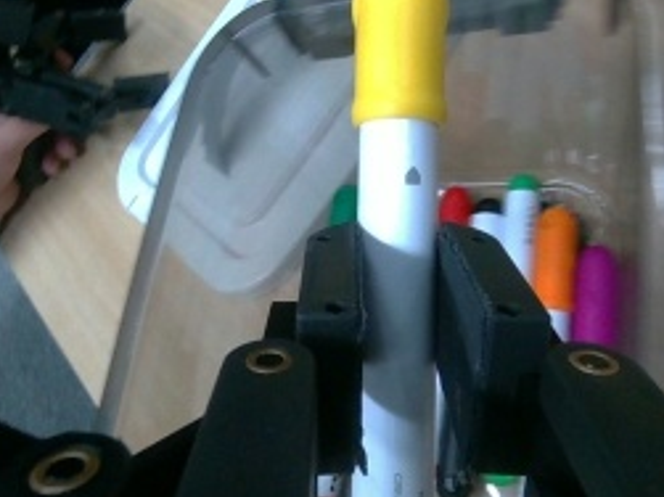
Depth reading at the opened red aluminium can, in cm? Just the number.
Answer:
not in the image
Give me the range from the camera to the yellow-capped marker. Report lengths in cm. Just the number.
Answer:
9.6
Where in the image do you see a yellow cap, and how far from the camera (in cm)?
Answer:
(398, 22), 9.6 cm
